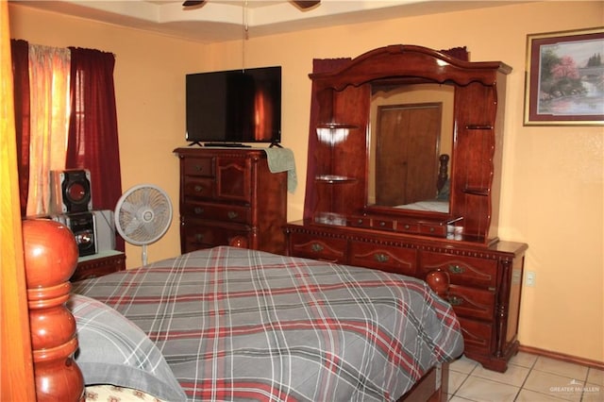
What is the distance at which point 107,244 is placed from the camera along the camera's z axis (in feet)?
11.6

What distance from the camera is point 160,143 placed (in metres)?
4.59

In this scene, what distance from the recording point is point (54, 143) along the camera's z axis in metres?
3.73

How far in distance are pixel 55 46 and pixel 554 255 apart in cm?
400

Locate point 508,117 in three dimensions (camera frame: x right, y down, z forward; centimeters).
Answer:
(145, -59, 333)

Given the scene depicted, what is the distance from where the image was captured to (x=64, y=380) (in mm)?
685

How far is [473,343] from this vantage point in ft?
10.2

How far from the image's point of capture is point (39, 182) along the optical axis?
3643 mm

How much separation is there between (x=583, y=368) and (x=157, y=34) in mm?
4361

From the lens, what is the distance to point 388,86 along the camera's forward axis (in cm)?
357

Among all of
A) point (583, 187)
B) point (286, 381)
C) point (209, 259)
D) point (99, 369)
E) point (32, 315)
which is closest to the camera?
point (32, 315)

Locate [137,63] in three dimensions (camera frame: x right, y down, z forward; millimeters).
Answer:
(-1491, -1243, 4297)

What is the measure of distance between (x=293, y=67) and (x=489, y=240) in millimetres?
2278

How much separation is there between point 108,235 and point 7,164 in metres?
3.20

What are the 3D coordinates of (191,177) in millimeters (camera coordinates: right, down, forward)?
(-1022, -213, 4375)

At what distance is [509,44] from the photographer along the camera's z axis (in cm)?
327

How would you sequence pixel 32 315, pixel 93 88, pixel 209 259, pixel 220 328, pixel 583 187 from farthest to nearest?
pixel 93 88
pixel 583 187
pixel 209 259
pixel 220 328
pixel 32 315

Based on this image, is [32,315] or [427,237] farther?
[427,237]

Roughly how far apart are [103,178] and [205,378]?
3091 mm

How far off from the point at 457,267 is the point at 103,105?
308 cm

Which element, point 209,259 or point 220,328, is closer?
point 220,328

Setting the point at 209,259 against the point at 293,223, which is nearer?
the point at 209,259

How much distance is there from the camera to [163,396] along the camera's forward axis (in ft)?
3.78
